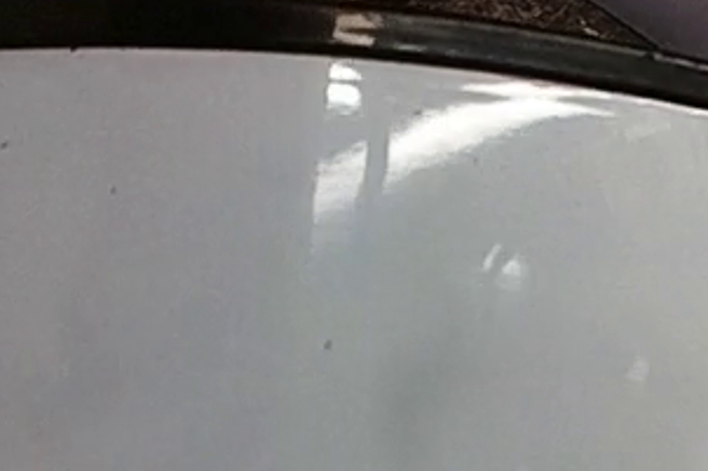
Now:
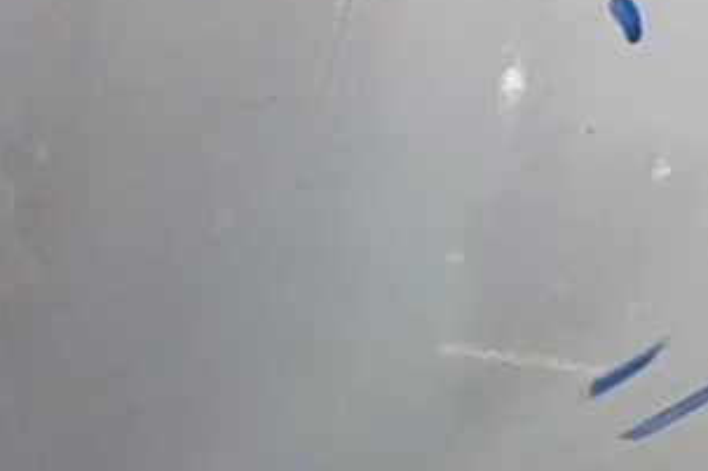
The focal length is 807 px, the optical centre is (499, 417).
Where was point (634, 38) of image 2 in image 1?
out of view
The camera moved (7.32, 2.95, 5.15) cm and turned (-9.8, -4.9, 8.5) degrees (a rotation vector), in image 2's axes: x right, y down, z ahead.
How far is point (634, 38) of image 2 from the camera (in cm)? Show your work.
Match in image 1: out of view, so can't triangulate
Depth by eye ≈ 6.9 cm
